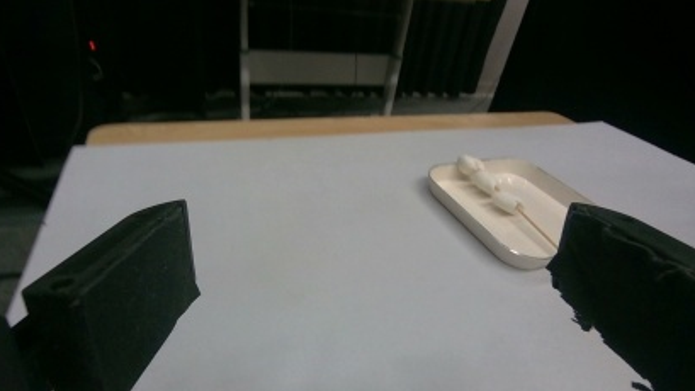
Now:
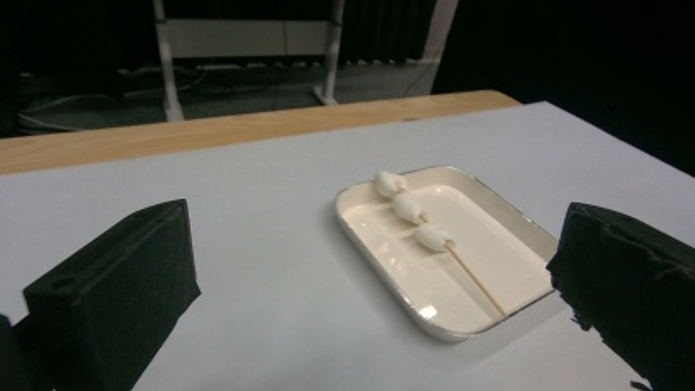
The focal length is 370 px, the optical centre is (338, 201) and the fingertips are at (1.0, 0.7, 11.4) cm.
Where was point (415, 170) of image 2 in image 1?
[489, 159]
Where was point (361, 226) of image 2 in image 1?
[451, 192]
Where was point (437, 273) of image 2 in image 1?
[511, 229]
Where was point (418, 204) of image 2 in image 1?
[494, 180]
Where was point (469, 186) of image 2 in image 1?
[533, 174]
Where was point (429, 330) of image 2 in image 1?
[509, 260]
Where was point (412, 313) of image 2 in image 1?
[497, 250]
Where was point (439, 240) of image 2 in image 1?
[512, 202]
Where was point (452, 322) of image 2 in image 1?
[527, 253]
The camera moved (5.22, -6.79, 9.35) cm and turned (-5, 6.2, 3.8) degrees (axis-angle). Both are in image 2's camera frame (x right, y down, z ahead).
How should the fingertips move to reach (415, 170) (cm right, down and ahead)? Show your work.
In image 1: (489, 159)
Lens distortion: small
Without the rotation = (489, 159) rotated by (5, -6.2, -3.8) degrees = (442, 120)
Disparity in y = 120 - 170 = -50 px
Pixels from centre = 120 - 201 = -81 px
Depth = (focal length · move down - pixels from centre · move ahead) / disparity = (370 · (-6.79) - (-81) · 9.35) / (-50) = (-2512.3 - (-757.35)) / (-50) = -1754.95 / (-50) = 35.1 cm
Right of the camera = (x - centre x) · depth / focal length = (415 - 338) · 35.1 / 370 = 7.3 cm
Down from the camera = (y - centre y) · depth / focal length = (170 - 201) · 35.1 / 370 = -2.9 cm
From the fingertips = (right, down, depth) - fingertips = (7.3, -2.9, 35.1) - (1.0, 0.7, 11.4) = (6.3, -3.6, 23.7) cm
Is that point where the fingertips would close? no
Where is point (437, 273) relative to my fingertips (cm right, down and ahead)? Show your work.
In image 1: (511, 229)
Lens distortion: small
Without the rotation = (511, 229) rotated by (5, -6.2, -3.8) degrees = (465, 186)
Disparity in y = 186 - 273 = -87 px
Pixels from centre = 186 - 201 = -15 px
Depth = (focal length · move down - pixels from centre · move ahead) / disparity = (370 · (-6.79) - (-15) · 9.35) / (-87) = (-2512.3 - (-140.25)) / (-87) = -2372.05 / (-87) = 27.3 cm
Right of the camera = (x - centre x) · depth / focal length = (437 - 338) · 27.3 / 370 = 7.3 cm
Down from the camera = (y - centre y) · depth / focal length = (273 - 201) · 27.3 / 370 = 5.3 cm
From the fingertips = (right, down, depth) - fingertips = (7.3, 5.3, 27.3) - (1.0, 0.7, 11.4) = (6.3, 4.6, 15.9) cm
Is that point where the fingertips would close? no
